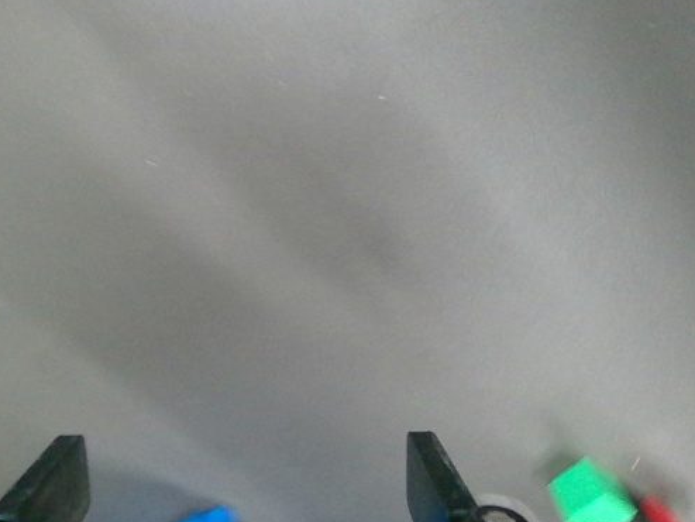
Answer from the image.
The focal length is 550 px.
Give the pixel coordinates of the green cube. (589, 488)
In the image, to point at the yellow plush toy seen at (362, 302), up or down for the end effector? can't see any yellow plush toy
